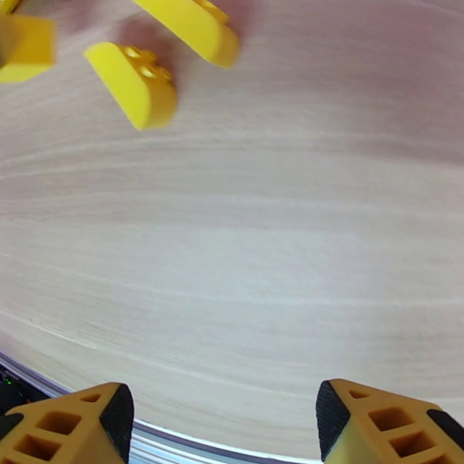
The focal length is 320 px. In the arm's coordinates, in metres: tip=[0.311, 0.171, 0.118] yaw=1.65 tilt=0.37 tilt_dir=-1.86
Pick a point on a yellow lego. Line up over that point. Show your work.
Yellow lego: at (140, 85)
Spot straight below the gripper: (288, 263)
Gap right in the image ≈ -0.071 m
Gap up in the image ≈ 0.102 m
Image right, in the arm's axes = (cos(yaw), sin(yaw)) = (cos(1.65), sin(1.65)) = (-0.079, 0.997)
Image up, in the arm's axes = (-sin(yaw), cos(yaw)) = (-0.997, -0.079)
Move = gap right × image right + gap up × image up = -0.071 × (-0.079, 0.997) + 0.102 × (-0.997, -0.079) = (-0.096, -0.079) m
New position = tip + move = (0.311, 0.171) + (-0.096, -0.079) = (0.215, 0.092) m
Length of the move = √((-0.096)² + (-0.079)²) = 0.124 m
Already lined up (within 0.02 m)? 0.124 ≥ 0.02, so no
